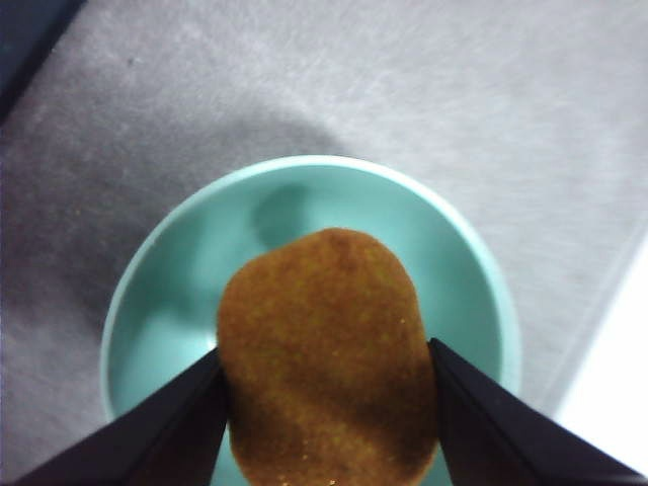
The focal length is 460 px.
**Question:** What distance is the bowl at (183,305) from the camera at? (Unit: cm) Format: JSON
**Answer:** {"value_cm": 15.9}

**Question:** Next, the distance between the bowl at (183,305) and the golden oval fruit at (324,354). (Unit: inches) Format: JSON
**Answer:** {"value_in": 3.1}

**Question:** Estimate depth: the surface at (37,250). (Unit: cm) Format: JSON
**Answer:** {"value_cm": 17.1}

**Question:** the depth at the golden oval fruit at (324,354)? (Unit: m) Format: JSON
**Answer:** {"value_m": 0.099}

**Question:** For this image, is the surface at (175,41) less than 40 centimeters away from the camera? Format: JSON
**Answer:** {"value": true}

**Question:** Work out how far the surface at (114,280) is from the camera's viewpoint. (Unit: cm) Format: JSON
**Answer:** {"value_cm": 17.6}

